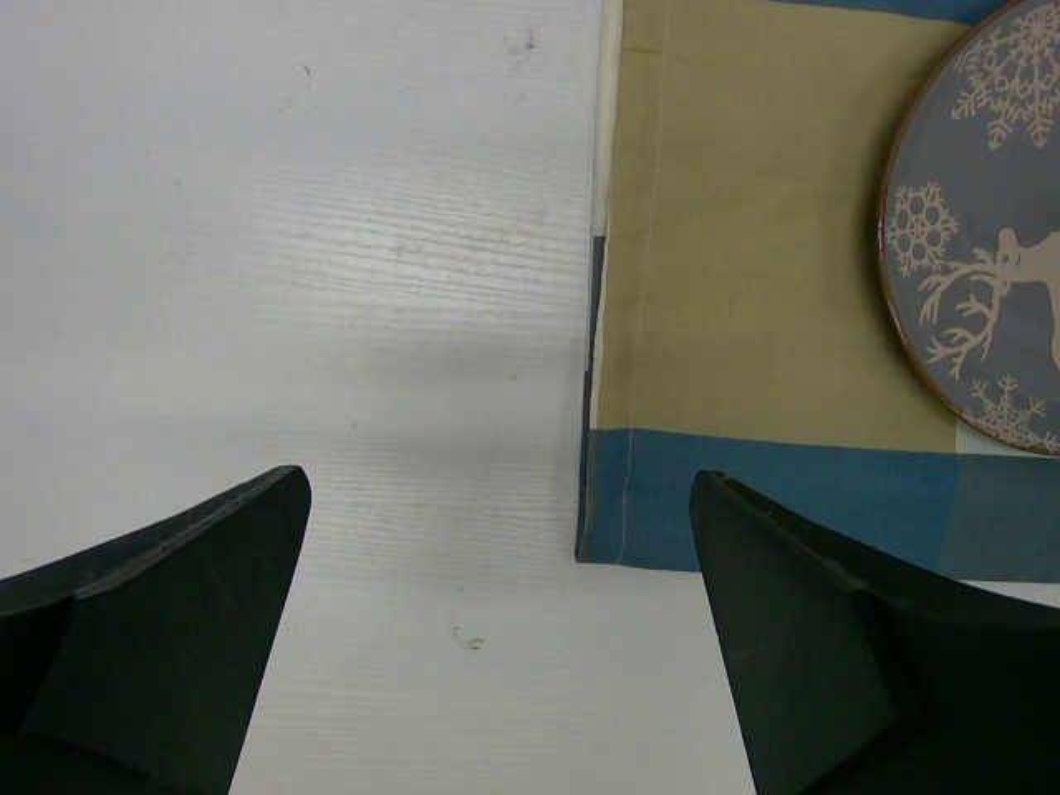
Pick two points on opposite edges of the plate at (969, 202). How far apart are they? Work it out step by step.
Real size ≈ 16.8 cm
Edge pixels: (968, 37), (968, 423)
Apparent size = 423 - 37 = 386 px
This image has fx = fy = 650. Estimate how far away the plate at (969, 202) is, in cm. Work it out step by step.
Depth = focal length × real size / apparent size = 650 × 16.8 / 386 = 28.3 cm
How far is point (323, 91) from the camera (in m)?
0.274
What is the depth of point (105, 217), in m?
0.274
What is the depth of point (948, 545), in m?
0.316
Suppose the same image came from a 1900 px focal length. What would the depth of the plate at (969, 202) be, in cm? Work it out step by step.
Depth = focal length × real size / apparent size = 1900 × 16.8 / 386 = 82.7 cm
